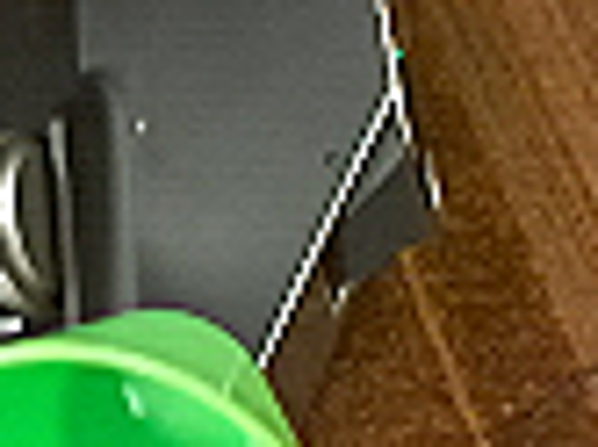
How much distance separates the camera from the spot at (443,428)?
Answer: around 0.68 metres
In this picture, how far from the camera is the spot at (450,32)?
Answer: around 0.71 metres
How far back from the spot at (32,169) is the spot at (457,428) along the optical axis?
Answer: around 0.28 metres
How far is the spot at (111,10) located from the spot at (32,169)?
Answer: around 0.15 metres
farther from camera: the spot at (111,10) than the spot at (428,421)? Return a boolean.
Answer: false
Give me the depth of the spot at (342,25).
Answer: around 0.44 metres
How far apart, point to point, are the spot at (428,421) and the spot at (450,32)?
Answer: around 0.40 metres
